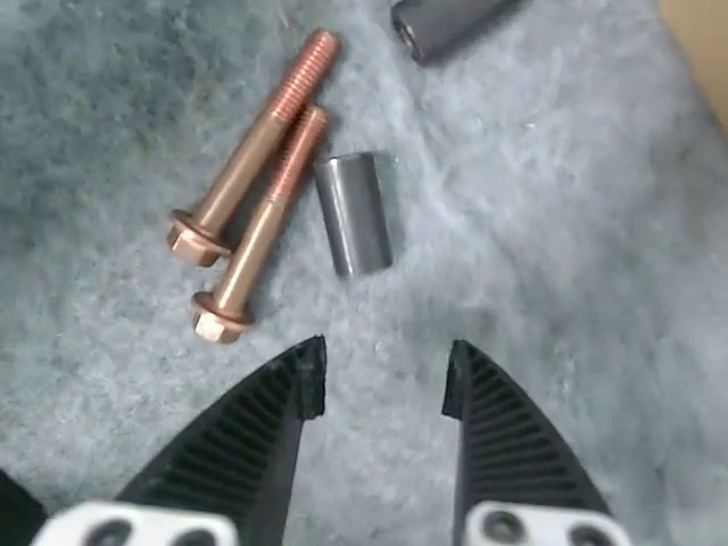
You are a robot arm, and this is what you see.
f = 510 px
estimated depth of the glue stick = not in the image
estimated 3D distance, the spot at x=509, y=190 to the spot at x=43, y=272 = 14.9 cm
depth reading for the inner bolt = 15.3 cm
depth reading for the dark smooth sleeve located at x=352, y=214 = 14.9 cm
